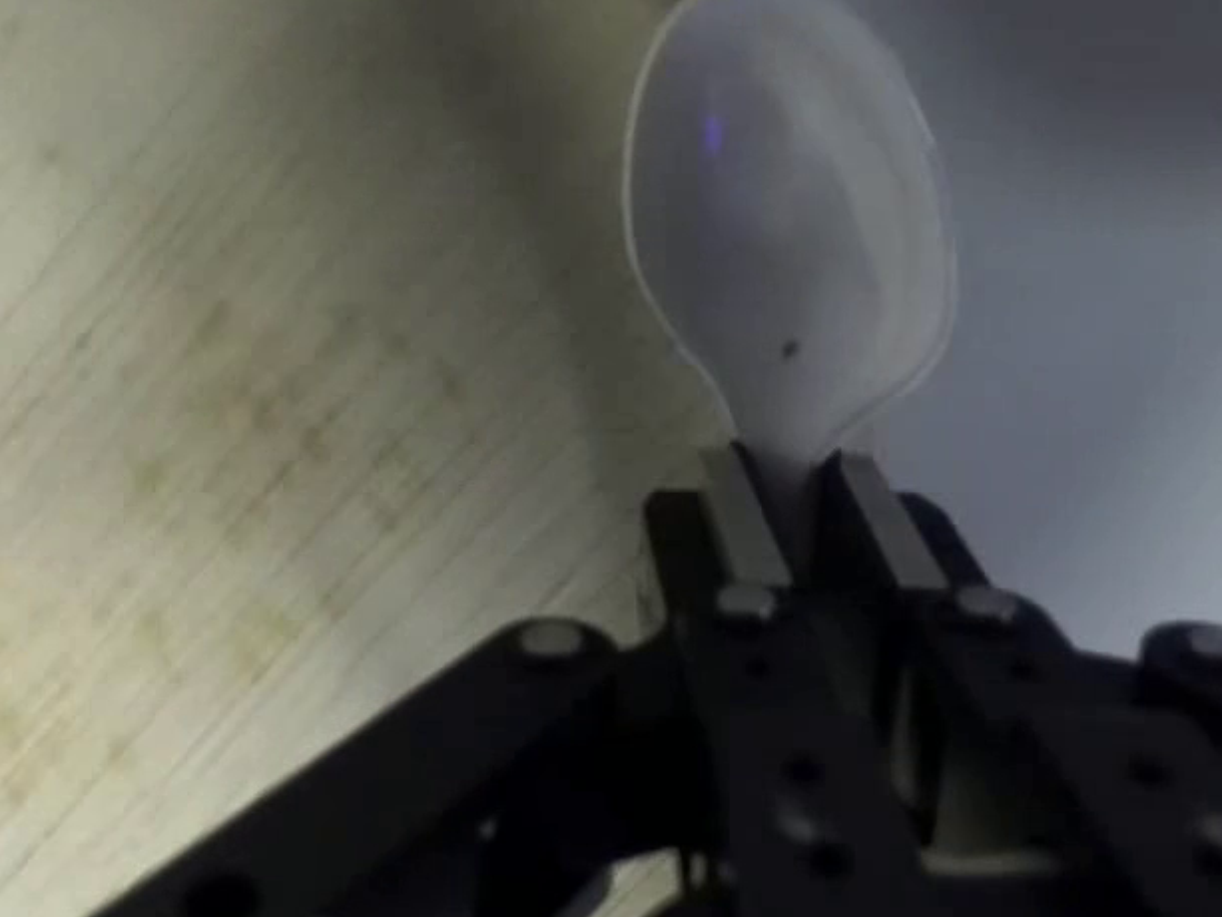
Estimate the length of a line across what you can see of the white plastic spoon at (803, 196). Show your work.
Actual size ≈ 4.1 cm
Edges: (649, 300), (923, 116)
Size in the image = √((923 − 649)² + (300 − 116)²) = 330 px
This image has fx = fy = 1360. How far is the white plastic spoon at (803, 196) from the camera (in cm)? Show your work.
Distance = focal length × actual size / size in the image = 1360 × 4.1 / 330 = 16.9 cm
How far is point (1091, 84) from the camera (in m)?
0.222
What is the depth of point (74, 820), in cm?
20.2
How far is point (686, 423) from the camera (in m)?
0.210
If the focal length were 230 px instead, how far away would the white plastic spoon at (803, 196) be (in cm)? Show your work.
Distance = focal length × actual size / size in the image = 230 × 4.1 / 330 = 2.9 cm
